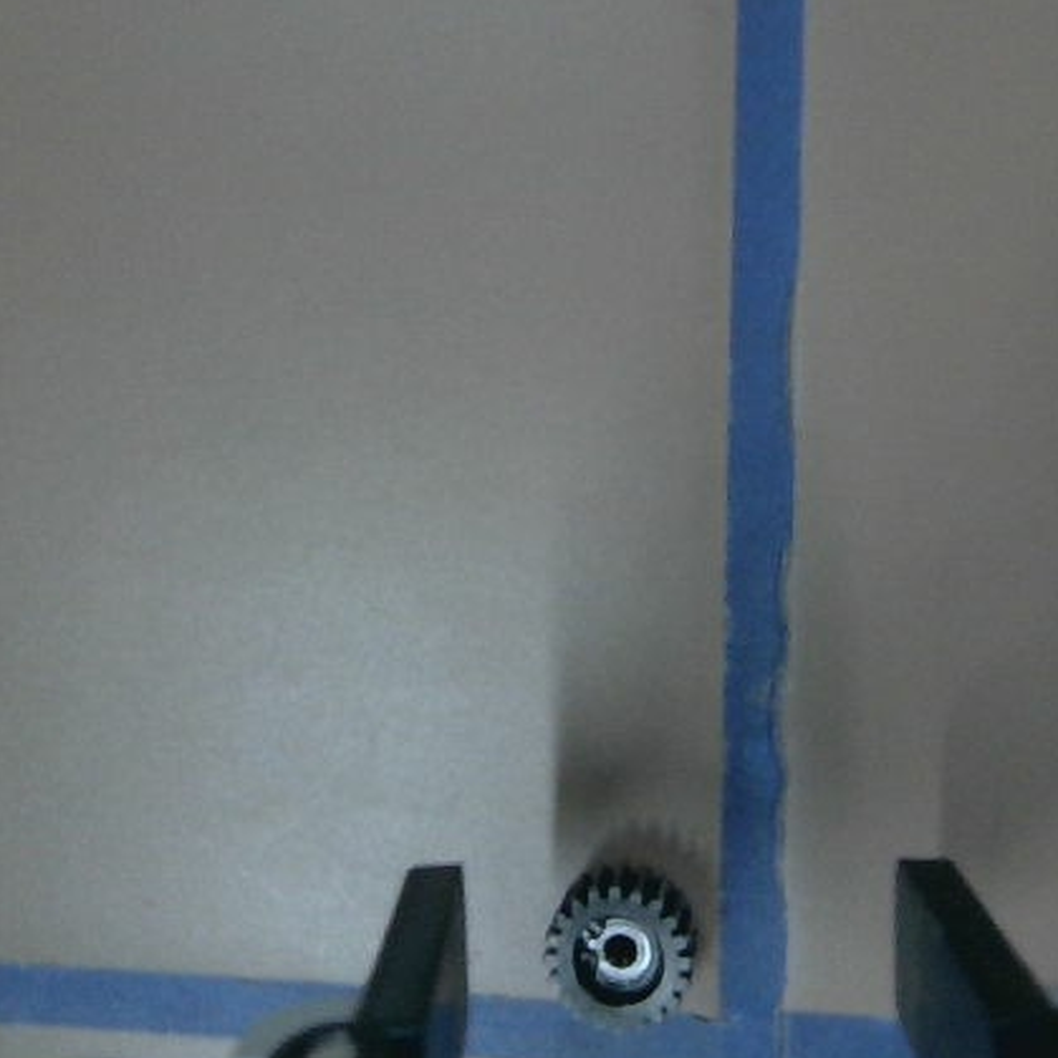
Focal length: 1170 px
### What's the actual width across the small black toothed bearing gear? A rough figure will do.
0.02 metres

